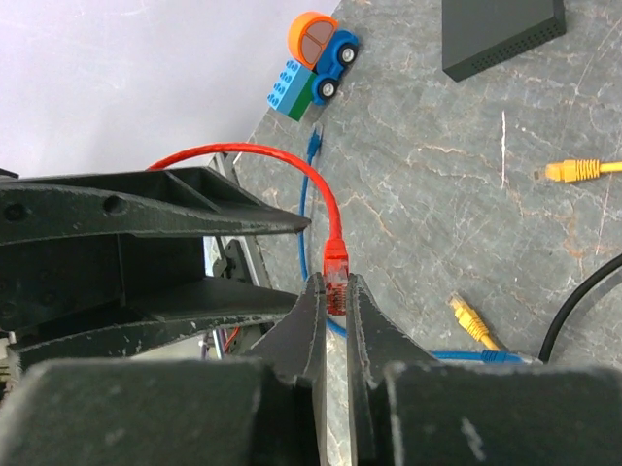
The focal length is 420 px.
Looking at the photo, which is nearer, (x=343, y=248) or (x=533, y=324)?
(x=343, y=248)

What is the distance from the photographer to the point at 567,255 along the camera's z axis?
0.915ft

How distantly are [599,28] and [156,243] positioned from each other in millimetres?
343

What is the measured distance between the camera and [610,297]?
0.830 ft

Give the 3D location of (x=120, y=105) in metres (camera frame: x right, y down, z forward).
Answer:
(-0.289, -0.196, 0.665)

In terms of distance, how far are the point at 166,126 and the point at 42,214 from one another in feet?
1.921

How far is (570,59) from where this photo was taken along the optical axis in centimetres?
30.8

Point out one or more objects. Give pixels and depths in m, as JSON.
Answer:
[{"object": "red plug", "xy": [336, 263], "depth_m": 0.150}]

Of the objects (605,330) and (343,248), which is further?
(605,330)

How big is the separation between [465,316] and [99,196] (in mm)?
260

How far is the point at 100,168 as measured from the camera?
0.730 meters

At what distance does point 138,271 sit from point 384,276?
0.808ft

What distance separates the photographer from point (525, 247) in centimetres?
30.4

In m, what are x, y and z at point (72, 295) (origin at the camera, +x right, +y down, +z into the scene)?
(-0.106, 0.028, 0.195)

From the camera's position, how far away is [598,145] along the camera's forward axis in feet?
0.916

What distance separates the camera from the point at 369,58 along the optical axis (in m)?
0.500

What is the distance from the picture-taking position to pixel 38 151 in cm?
67.6

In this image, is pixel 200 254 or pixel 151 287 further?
pixel 200 254
